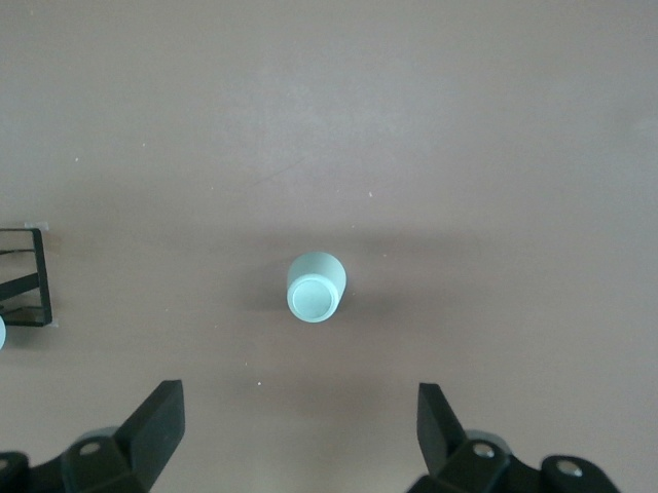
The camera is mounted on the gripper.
**Tell me how much farther the gripper must advance to line up with the light blue cup @ (316, 274).
A. 6.1 inches B. 18.9 inches C. 10.7 inches D. 3.4 inches**
C

